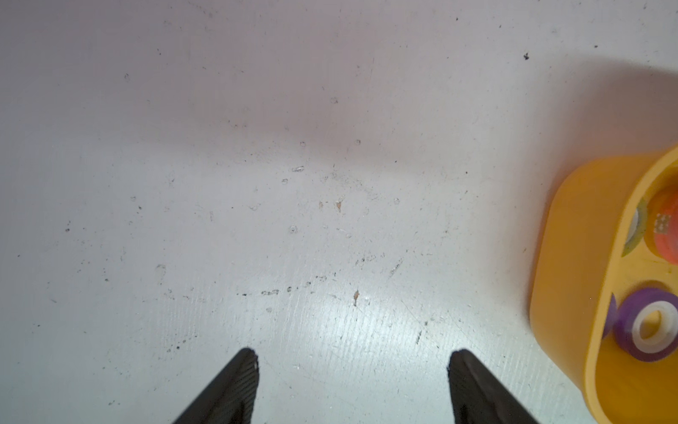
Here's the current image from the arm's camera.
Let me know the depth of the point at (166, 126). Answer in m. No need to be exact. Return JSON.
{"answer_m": 0.18}
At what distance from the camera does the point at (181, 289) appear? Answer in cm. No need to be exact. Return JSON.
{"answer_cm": 20}
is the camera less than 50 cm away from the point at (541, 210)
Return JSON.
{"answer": true}
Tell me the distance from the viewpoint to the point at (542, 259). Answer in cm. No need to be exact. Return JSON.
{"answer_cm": 20}
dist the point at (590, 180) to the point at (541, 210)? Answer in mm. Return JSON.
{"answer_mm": 34}
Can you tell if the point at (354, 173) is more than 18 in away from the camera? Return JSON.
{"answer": false}
